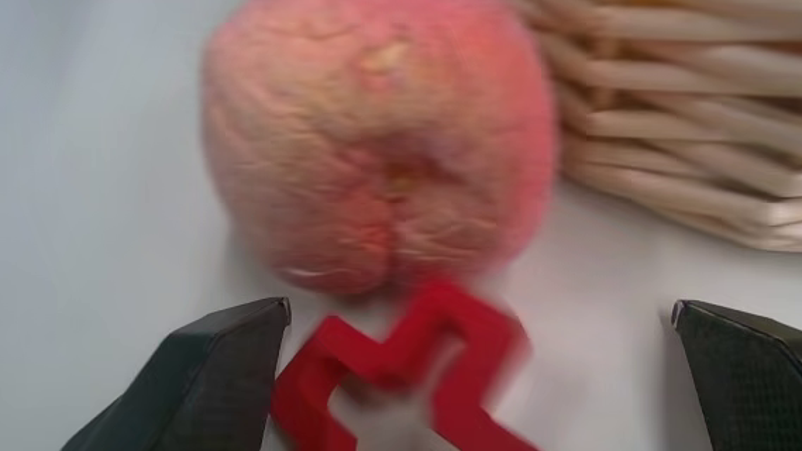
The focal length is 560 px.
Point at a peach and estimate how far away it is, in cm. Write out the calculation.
Position in the image: (381, 140)
Endpoints: (205, 144), (549, 87)
Span in pixels = √((549 − 205)² + (144 − 87)²) = 349 px
Actual span ≈ 5.4 cm
Distance from the camera = focal length × actual span / span in pixels = 560 × 5.4 / 349 = 8.7 cm
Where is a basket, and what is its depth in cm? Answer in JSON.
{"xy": [725, 65], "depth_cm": 9.0}
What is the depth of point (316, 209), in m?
0.09
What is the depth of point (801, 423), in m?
0.07
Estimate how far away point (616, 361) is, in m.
0.10
